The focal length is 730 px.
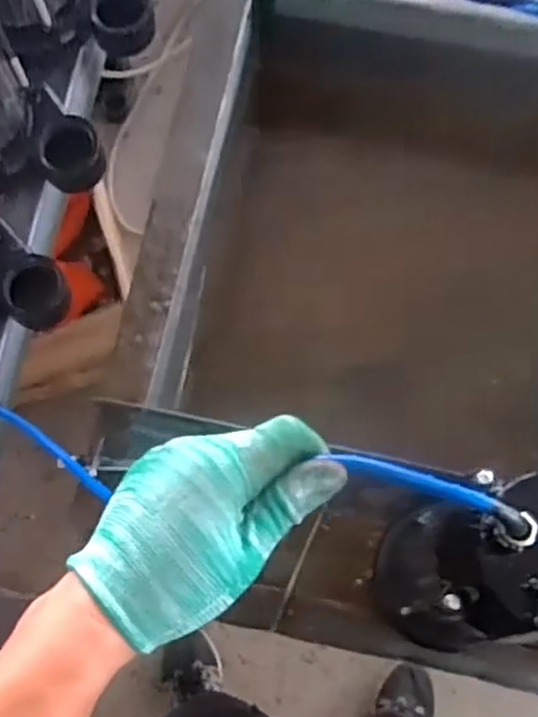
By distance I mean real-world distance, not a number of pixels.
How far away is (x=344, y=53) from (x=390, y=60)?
0.155 ft

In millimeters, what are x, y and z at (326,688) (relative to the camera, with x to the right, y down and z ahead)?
(106, 599, 1239)

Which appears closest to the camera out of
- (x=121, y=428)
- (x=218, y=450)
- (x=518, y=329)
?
(x=218, y=450)

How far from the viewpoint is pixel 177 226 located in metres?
0.682

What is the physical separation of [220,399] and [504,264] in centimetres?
33.6

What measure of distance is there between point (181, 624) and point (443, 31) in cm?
63.4

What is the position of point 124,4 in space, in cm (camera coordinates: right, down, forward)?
(-12.4, -28.6, 69.8)

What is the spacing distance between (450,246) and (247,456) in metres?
0.578

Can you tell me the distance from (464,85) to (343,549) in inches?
19.19

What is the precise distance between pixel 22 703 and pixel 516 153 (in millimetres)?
733

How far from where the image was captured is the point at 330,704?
1.233 meters

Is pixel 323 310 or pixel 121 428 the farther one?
pixel 323 310

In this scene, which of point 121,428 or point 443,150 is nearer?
point 121,428

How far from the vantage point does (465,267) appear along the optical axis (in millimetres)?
849

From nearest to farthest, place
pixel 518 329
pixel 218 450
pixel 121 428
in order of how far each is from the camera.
pixel 218 450 < pixel 121 428 < pixel 518 329

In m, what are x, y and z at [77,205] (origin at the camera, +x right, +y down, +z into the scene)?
(-0.341, -0.253, 1.381)

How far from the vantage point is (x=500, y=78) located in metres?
0.828

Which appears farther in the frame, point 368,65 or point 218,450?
point 368,65

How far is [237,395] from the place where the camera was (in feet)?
2.718

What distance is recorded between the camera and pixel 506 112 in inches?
32.57

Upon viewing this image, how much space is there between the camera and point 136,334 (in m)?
0.658

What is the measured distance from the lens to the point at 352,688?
1.250 meters

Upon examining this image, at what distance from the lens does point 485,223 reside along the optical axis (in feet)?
2.767
